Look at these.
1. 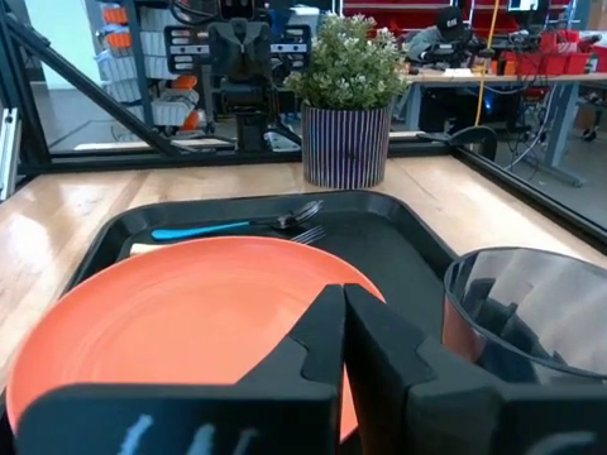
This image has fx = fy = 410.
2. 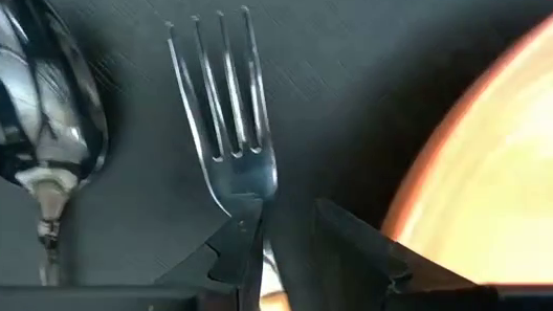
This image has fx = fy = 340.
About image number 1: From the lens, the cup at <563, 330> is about 7.8 inches away.
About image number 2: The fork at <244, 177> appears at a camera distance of 4.5 inches.
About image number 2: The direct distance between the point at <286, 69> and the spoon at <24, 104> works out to 3.1 inches.
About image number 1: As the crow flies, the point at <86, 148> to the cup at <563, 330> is 29.9 inches.
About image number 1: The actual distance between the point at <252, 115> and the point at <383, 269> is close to 15.7 inches.
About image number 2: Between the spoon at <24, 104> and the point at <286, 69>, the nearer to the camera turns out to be the spoon at <24, 104>.
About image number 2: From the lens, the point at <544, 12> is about 4.9 inches away.
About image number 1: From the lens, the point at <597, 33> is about 97.4 inches away.
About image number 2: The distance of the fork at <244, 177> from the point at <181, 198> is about 0.9 inches.
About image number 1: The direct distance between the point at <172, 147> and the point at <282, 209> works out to 11.3 inches.
